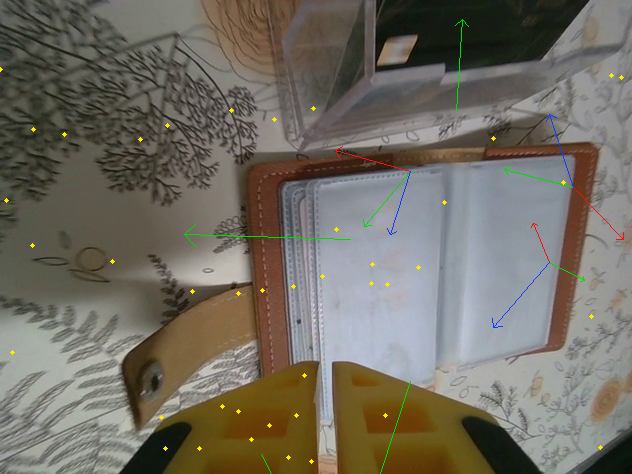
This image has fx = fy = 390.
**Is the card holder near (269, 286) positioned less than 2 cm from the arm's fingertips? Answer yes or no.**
No.

